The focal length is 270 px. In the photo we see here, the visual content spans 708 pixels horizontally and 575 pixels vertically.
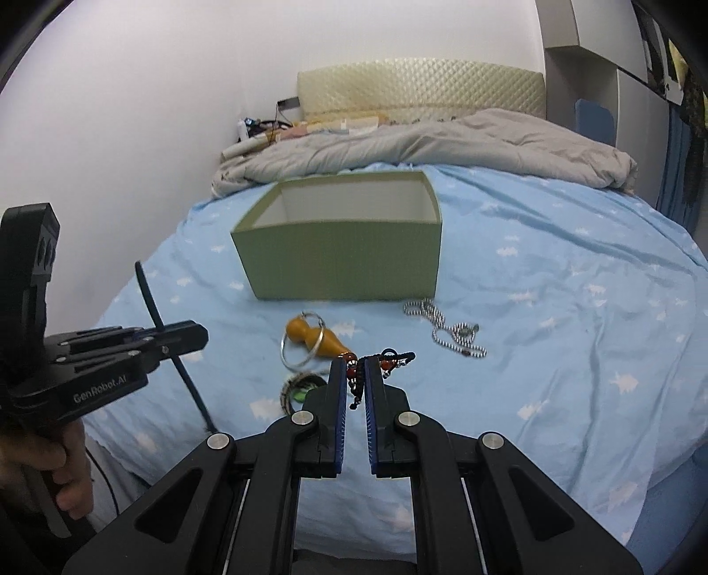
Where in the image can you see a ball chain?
(447, 330)

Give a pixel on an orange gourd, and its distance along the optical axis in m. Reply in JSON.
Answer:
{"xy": [313, 336], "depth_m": 0.272}

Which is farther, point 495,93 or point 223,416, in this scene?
point 495,93

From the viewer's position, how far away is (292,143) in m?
1.075

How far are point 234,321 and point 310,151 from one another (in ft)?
2.581

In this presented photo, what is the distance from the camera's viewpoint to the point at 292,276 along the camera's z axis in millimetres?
328

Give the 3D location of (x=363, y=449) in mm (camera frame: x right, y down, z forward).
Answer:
(10, 125, 195)

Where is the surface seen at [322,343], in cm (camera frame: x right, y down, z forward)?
(-2.8, 4.7, 26.6)

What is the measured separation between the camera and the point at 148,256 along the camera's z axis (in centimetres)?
99.1

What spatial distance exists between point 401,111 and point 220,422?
1911mm

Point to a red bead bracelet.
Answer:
[385, 361]

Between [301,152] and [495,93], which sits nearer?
[301,152]

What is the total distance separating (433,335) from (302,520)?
8.84 inches

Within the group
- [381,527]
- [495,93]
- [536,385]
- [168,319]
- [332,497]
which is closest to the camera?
[381,527]

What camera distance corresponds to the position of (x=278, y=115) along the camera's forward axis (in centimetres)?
167.0

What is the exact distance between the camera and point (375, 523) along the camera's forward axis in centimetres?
15.5

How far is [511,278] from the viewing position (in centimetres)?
32.6

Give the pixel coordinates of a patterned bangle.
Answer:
[304, 385]

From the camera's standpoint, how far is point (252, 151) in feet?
4.914

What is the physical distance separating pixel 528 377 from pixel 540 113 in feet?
6.742

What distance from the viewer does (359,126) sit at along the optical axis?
4.374 ft
